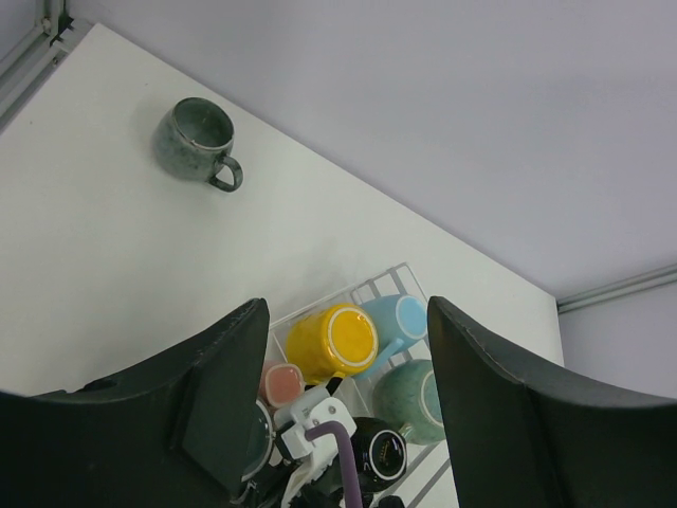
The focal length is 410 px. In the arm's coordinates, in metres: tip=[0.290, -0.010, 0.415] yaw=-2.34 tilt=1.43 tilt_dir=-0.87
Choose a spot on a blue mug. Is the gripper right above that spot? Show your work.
Blue mug: pixel (398, 316)
Where the gripper would land: (137, 427)
Offset right in the picture ≈ 0.241 m
Offset up in the picture ≈ 0.132 m
Picture right, in the arm's axes = (cos(yaw), sin(yaw)) = (cos(-2.34), sin(-2.34)) = (-0.696, -0.718)
Picture up, in the arm's axes = (-sin(yaw), cos(yaw)) = (0.718, -0.696)
Move = offset right × picture right + offset up × picture up = 0.241 × (-0.696, -0.718) + 0.132 × (0.718, -0.696) = (-0.073, -0.265) m
New position = tip + move = (0.290, -0.010) + (-0.073, -0.265) = (0.217, -0.275) m
Distance to move = √((-0.073)² + (-0.265)²) = 0.275 m
Lined up (within 0.02 m)? 0.275 ≥ 0.02, so no
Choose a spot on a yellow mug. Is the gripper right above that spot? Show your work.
Yellow mug: pixel (332, 343)
Where the gripper would land: (137, 427)
Offset right in the picture ≈ 0.160 m
Offset up in the picture ≈ 0.088 m
Picture right, in the arm's axes = (cos(yaw), sin(yaw)) = (cos(-2.34), sin(-2.34)) = (-0.696, -0.718)
Picture up, in the arm's axes = (-sin(yaw), cos(yaw)) = (0.718, -0.696)
Move = offset right × picture right + offset up × picture up = 0.160 × (-0.696, -0.718) + 0.088 × (0.718, -0.696) = (-0.048, -0.176) m
New position = tip + move = (0.290, -0.010) + (-0.048, -0.176) = (0.242, -0.186) m
Distance to move = √((-0.048)² + (-0.176)²) = 0.182 m
Lined up (within 0.02 m)? 0.182 ≥ 0.02, so no
